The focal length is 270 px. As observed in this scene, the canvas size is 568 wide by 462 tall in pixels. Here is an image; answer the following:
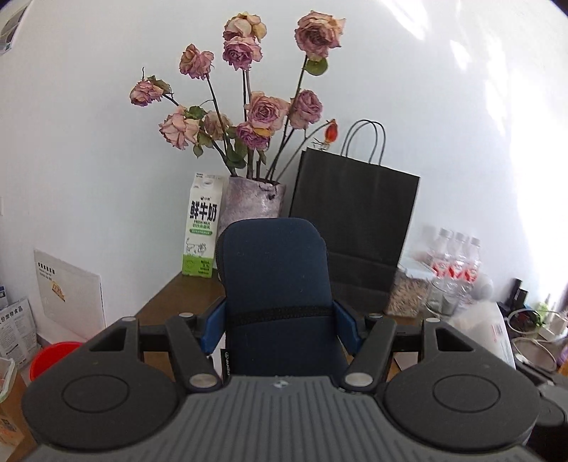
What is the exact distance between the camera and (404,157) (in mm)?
599

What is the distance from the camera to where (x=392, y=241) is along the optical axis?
1.741 ft

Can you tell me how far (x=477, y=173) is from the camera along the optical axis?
0.590m

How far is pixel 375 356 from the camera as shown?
0.230ft

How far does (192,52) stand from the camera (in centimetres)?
37.6

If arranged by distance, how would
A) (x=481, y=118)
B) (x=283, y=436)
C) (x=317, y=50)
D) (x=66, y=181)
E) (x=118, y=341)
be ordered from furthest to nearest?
(x=66, y=181) > (x=481, y=118) > (x=317, y=50) > (x=118, y=341) > (x=283, y=436)

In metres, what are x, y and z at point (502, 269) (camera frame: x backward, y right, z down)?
(-0.646, 0.731, 0.106)

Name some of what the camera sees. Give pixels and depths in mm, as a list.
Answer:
- soft dark-blue zipped pouch [277,284]: 131 mm

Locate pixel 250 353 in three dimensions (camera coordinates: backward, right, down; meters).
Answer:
(-0.116, -0.015, 0.054)

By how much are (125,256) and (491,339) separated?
2.796ft

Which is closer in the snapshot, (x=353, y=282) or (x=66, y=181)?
(x=353, y=282)

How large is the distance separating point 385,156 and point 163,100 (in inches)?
23.84

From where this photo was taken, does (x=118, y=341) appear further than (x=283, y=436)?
Yes

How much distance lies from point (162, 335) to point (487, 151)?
85.8 centimetres

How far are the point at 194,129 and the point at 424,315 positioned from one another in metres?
0.638

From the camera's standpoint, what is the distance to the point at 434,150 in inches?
23.13

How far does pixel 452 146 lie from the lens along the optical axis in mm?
581

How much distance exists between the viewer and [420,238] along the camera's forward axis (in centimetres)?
64.4
